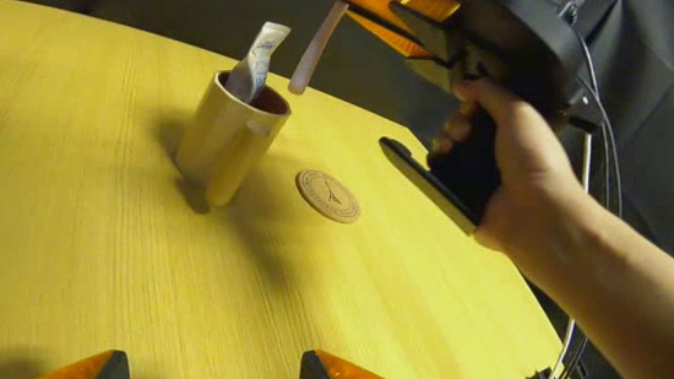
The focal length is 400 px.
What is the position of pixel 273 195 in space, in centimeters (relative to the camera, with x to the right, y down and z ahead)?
(-6.6, 0.7, 40.9)

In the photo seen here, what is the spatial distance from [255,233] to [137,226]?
0.361ft

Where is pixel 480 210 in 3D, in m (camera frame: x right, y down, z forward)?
(0.088, 0.014, 0.225)

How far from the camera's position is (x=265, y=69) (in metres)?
0.327

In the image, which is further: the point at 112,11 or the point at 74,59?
the point at 112,11

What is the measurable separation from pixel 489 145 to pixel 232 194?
0.217m

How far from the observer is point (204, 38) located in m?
0.592

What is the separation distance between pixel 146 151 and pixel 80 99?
0.103m

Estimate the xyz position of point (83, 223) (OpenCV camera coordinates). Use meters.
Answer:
(-0.178, 0.029, 0.236)

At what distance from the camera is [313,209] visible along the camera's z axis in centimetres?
43.2

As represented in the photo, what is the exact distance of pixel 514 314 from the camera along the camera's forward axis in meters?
0.572

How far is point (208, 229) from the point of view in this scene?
0.314 metres

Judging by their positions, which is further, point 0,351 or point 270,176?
point 270,176

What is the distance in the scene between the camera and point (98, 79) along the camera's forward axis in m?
0.374

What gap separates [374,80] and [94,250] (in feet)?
2.235

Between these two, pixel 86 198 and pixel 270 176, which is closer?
pixel 86 198

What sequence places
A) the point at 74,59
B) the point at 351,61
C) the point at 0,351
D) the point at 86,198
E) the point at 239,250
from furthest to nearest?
the point at 351,61 → the point at 74,59 → the point at 239,250 → the point at 86,198 → the point at 0,351

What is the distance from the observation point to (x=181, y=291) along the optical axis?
252 millimetres

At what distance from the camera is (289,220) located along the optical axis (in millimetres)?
393

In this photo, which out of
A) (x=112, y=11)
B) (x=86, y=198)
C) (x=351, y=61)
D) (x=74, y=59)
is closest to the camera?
(x=86, y=198)

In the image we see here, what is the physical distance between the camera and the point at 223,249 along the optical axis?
1.006 ft

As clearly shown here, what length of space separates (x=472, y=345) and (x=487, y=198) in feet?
0.983

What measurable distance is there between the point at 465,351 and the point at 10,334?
43.6cm
